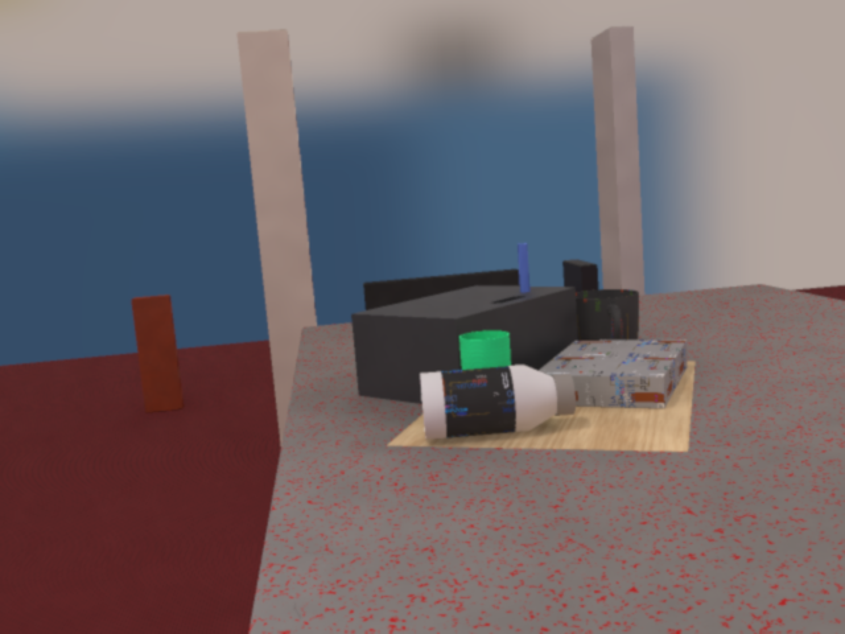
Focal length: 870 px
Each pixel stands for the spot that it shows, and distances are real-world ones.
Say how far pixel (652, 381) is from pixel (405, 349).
~0.21 meters
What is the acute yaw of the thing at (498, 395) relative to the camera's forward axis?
~89 deg
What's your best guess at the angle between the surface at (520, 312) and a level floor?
~90 deg
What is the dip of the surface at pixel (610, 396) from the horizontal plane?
~90 deg
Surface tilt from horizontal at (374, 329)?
~90 deg
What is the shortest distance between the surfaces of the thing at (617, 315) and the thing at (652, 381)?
~0.02 meters
